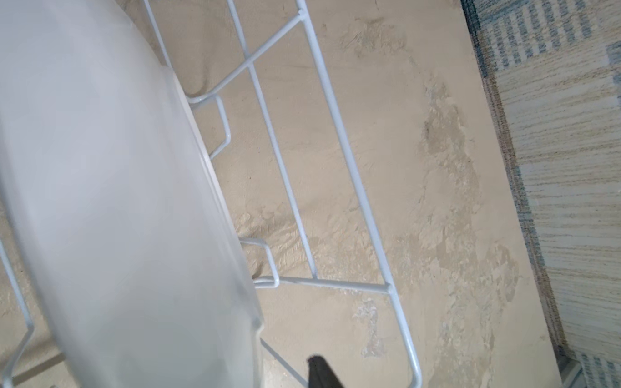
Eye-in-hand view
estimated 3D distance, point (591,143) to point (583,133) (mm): 16
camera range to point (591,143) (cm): 48.9
